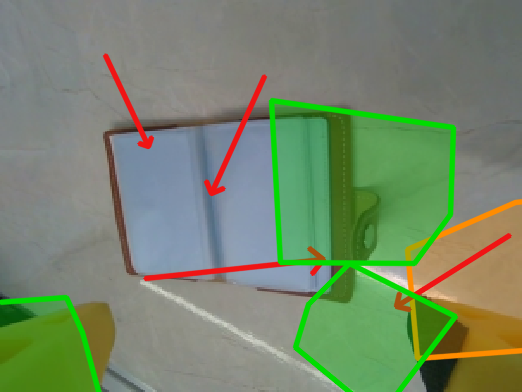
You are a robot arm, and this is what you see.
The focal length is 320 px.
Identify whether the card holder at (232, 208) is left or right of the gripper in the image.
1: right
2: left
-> 2: left
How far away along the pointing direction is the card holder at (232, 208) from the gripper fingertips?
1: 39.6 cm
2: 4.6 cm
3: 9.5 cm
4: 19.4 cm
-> 3: 9.5 cm
